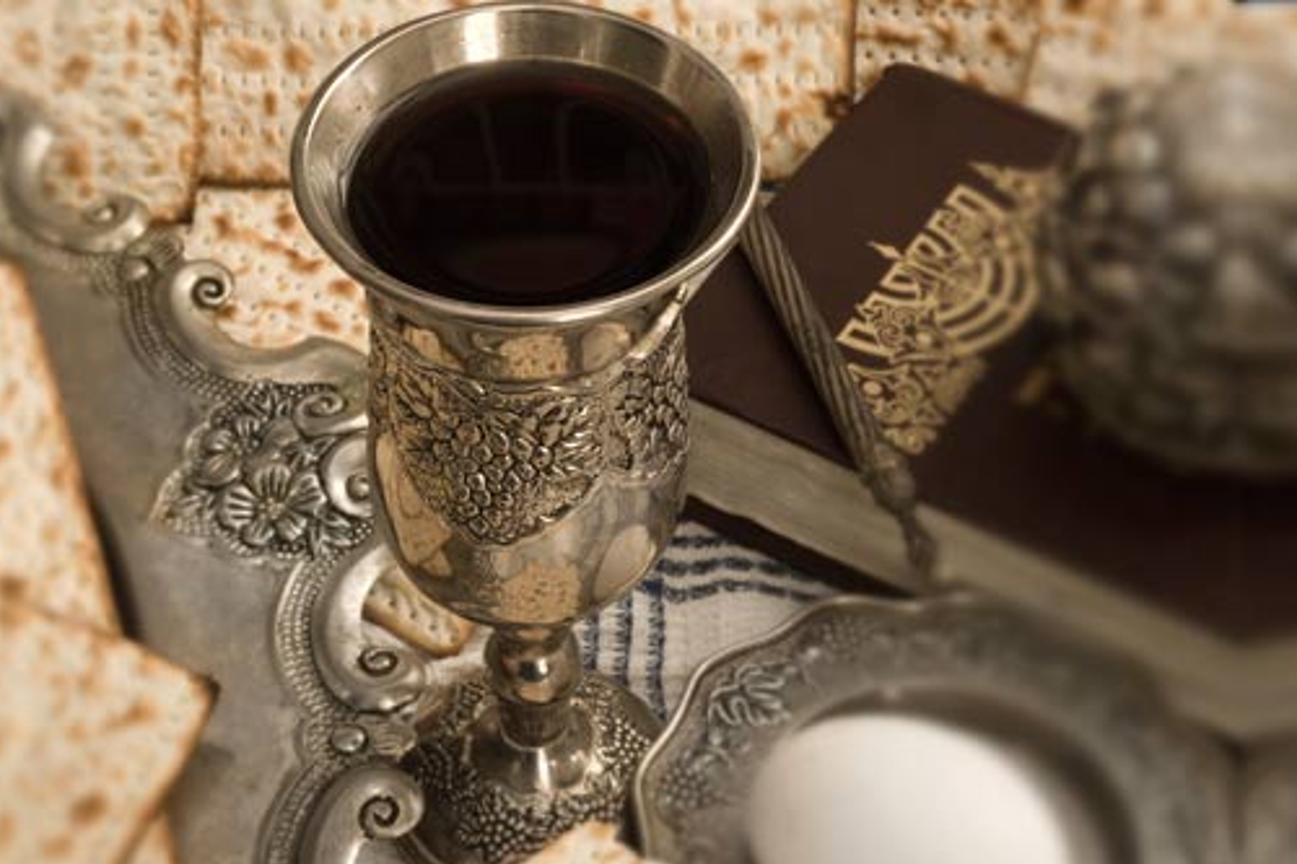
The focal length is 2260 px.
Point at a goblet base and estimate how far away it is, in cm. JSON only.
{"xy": [520, 779], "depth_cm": 46.9}
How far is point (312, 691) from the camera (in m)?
0.444
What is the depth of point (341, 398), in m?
0.495
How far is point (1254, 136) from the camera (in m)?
0.289
